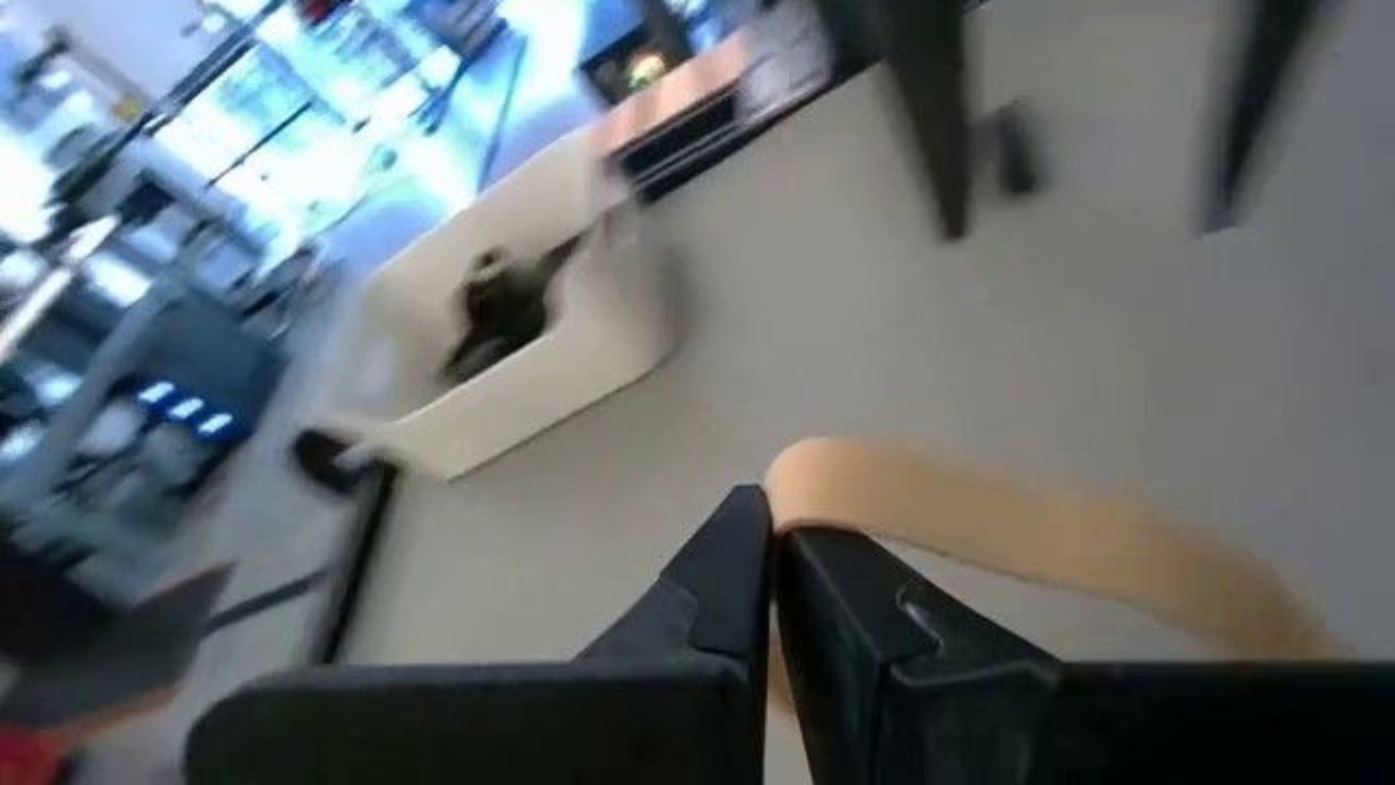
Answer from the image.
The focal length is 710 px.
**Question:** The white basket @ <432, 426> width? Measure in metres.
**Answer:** roughly 0.194 metres

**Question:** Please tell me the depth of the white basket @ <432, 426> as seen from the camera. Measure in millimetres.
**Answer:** roughly 377 millimetres

